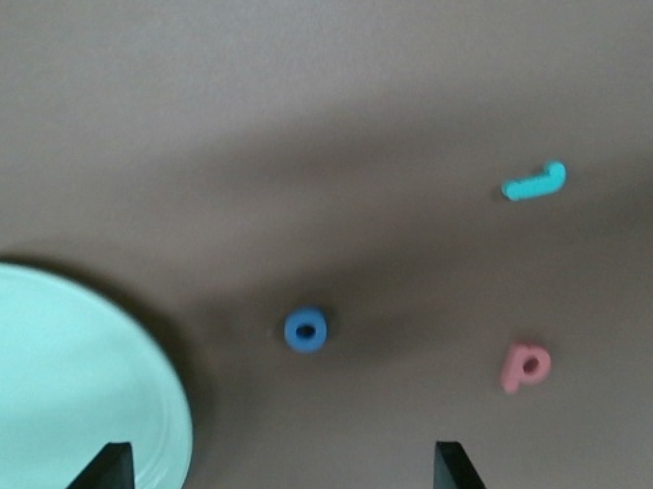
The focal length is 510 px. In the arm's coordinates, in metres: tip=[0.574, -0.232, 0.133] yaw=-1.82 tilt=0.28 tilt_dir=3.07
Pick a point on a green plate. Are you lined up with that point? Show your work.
Green plate: pixel (12, 385)
Going straight down, the gripper lands at: (286, 287)
Offset right in the image: about -0.159 m
Offset up in the image: about -0.050 m
Image right, in the arm's axes = (cos(yaw), sin(yaw)) = (cos(-1.82), sin(-1.82)) = (-0.247, -0.969)
Image up, in the arm's axes = (-sin(yaw), cos(yaw)) = (0.969, -0.247)
Move = offset right * image right + offset up * image up = -0.159 * (-0.247, -0.969) + (-0.050) * (0.969, -0.247) = (-0.009, 0.166) m
Target = tip + move = (0.574, -0.232) + (-0.009, 0.166) = (0.565, -0.066) m
Length of the move = sqrt((-0.009)^2 + 0.166^2) = 0.166 m
Lined up (within 0.02 m)? 0.166 >= 0.02, so no
